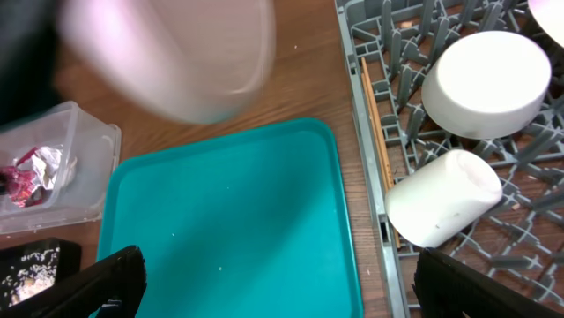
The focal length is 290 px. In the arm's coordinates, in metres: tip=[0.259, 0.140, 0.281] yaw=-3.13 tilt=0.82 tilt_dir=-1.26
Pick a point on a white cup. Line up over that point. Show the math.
White cup: pixel (441, 198)
Spot straight below the gripper: (350, 260)
Error right in the picture ≈ 0.091 m
Error up in the picture ≈ 0.052 m
Picture right, in the arm's axes = (cos(yaw), sin(yaw)) = (cos(-3.13), sin(-3.13)) = (-1.000, -0.012)
Picture up, in the arm's axes = (-sin(yaw), cos(yaw)) = (0.012, -1.000)
Move = error right × picture right + error up × picture up = 0.091 × (-1.000, -0.012) + 0.052 × (0.012, -1.000) = (-0.090, -0.053) m
Target = tip + move = (0.259, 0.140) + (-0.090, -0.053) = (0.169, 0.087) m
Distance to move = √((-0.090)² + (-0.053)²) = 0.104 m
Lined up before the move (within 0.02 m)? 0.104 ≥ 0.02, so no
